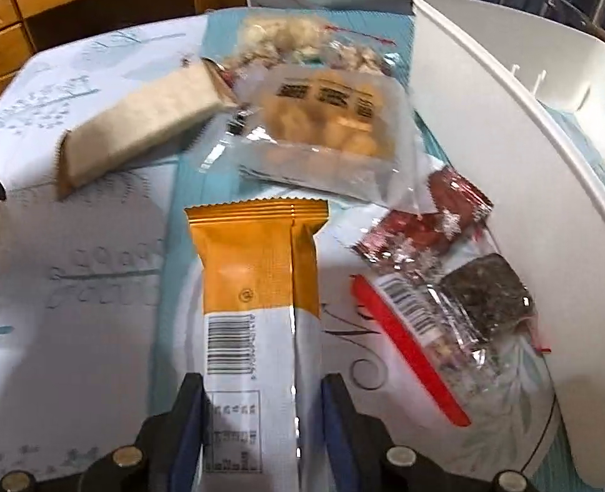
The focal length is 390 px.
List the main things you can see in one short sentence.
Several wrapped snack packets, a white plastic container and gripper fingers are on or above a table with a patterned cover.

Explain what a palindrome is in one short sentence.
A palindrome is a word or phrase that reads the same forwards and backwards.

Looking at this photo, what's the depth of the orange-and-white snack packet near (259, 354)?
0.104 m

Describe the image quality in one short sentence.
The image is fairly well lit but slightly soft, with fine print too blurry to read.

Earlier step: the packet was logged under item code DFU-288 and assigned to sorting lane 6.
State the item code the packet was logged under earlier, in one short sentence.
The packet was logged under item code DFU-288.

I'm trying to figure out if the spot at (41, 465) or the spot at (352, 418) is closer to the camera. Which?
the spot at (352, 418)

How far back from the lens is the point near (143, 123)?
0.215 m

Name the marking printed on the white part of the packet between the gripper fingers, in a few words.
A black barcode

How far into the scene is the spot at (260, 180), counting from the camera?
0.221 m

